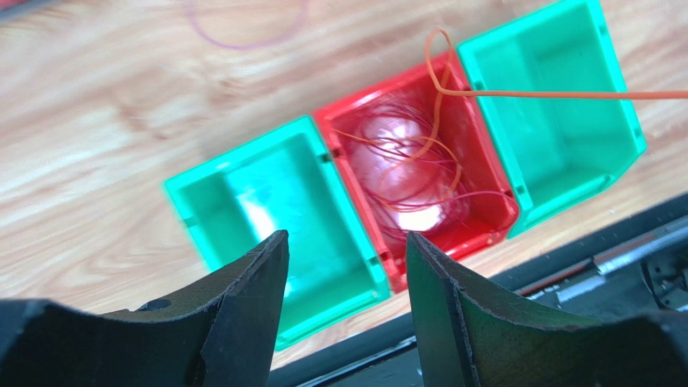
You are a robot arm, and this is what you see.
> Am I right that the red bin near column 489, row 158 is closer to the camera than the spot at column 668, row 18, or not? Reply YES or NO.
YES
